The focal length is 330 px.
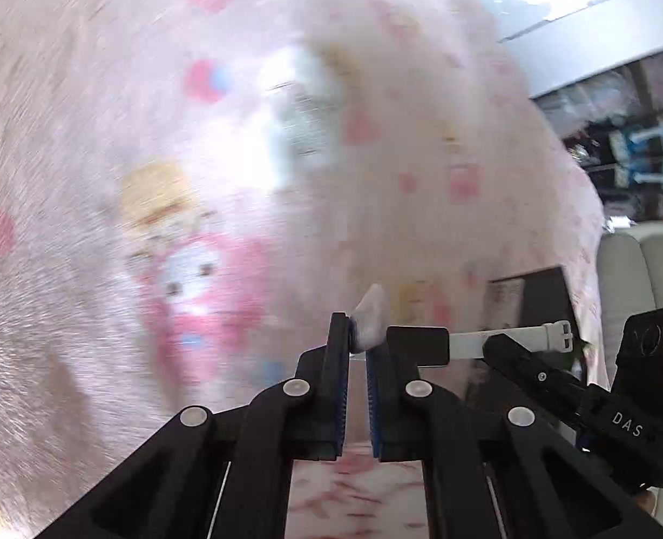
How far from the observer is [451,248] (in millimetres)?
304

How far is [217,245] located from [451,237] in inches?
9.15

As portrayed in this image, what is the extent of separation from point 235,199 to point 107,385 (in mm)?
108

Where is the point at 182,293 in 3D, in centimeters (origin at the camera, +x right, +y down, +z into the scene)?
(-6.7, 1.2, 13.8)

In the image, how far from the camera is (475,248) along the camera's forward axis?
34.7 centimetres

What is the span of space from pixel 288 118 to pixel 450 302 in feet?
0.683

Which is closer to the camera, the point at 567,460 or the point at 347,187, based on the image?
the point at 567,460

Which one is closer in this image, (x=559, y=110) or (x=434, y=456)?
(x=434, y=456)

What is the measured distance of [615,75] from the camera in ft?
3.747

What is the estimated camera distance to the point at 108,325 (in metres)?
0.113

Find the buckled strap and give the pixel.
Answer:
(518, 338)

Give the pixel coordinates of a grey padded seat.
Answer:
(642,265)

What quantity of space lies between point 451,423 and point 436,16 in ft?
1.753

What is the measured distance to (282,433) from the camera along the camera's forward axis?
2.56 inches

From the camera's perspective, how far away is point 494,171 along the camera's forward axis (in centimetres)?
45.1

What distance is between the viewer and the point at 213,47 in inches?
5.95

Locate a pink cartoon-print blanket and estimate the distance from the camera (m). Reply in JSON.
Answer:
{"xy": [85, 156], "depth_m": 0.105}

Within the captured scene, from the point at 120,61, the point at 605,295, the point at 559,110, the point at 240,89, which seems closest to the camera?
the point at 120,61

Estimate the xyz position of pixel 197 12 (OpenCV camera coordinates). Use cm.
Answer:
(-8.4, -15.0, 14.2)

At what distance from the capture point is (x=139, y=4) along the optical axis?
0.372 ft
